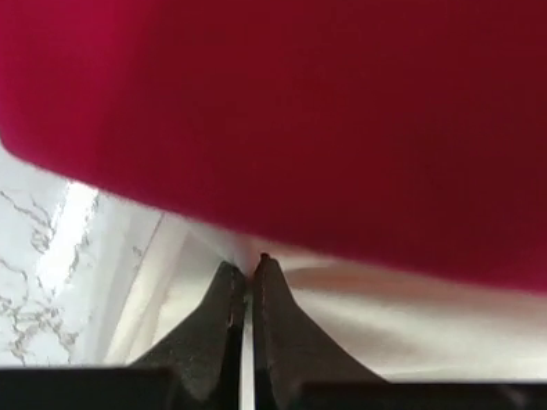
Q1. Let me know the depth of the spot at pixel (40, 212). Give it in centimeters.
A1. Approximately 16.9 centimeters.

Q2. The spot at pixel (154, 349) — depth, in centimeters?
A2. Approximately 8.6 centimeters.

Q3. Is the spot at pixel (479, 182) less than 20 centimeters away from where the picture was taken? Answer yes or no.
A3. Yes.

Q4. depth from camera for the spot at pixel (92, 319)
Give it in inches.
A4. Approximately 7.3 inches.

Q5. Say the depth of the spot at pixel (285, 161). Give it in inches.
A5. Approximately 5.4 inches.

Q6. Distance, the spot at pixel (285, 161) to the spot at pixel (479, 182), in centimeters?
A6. Approximately 5.1 centimeters.

